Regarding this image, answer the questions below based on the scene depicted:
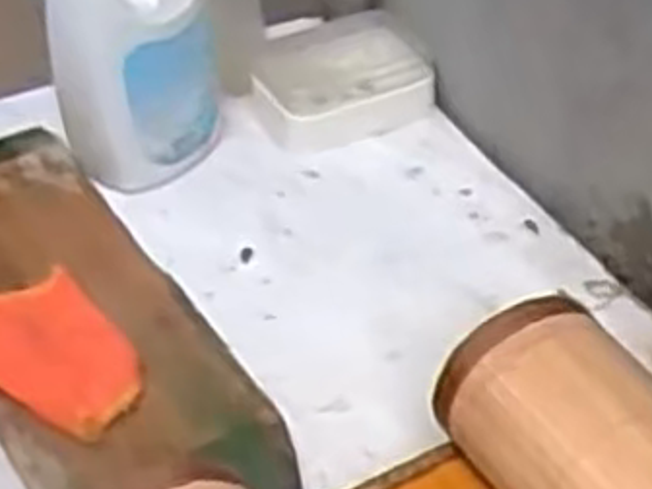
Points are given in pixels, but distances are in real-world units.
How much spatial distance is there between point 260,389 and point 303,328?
0.227ft

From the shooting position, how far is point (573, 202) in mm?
852

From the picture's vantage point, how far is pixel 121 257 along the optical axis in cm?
86.8

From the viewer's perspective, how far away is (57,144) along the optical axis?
3.071ft

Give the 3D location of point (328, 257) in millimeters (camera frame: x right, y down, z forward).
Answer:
(3, 8, 868)

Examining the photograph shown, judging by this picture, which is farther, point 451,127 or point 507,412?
point 451,127

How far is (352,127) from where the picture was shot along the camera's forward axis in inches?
37.89

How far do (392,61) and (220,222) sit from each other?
7.37 inches

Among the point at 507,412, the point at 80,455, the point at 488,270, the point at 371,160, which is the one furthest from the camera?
the point at 371,160

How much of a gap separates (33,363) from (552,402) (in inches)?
12.15

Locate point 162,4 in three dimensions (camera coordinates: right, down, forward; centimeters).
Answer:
(-10.5, -15.5, 84.6)

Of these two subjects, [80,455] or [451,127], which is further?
[451,127]

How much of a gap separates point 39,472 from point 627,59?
0.41 m

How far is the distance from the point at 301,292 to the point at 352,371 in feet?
0.30

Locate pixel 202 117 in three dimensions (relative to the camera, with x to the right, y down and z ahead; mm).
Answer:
(-86, -91, 928)

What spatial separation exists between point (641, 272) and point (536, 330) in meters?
0.23

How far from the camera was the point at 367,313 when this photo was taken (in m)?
0.82

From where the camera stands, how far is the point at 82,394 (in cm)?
71.5

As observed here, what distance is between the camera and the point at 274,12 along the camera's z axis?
3.474ft

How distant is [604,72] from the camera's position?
775 mm

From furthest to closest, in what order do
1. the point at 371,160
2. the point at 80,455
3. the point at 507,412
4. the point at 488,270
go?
the point at 371,160
the point at 488,270
the point at 80,455
the point at 507,412

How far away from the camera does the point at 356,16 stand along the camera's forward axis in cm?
98.2

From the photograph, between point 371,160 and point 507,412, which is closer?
point 507,412
